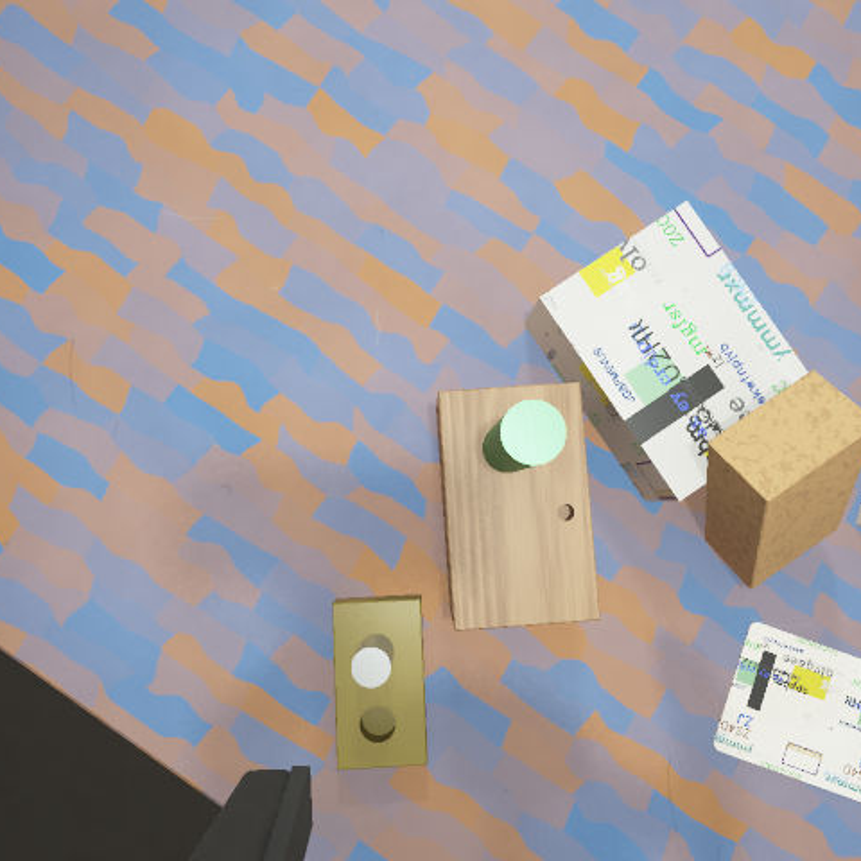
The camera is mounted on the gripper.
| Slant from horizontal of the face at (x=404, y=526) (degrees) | 0° |
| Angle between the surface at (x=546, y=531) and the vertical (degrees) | 90° |
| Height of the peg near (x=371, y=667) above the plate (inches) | 1 inch |
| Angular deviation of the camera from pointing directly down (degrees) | 5° |
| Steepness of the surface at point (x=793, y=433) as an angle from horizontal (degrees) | 31° |
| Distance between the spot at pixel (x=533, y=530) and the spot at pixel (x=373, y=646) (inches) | 3 inches |
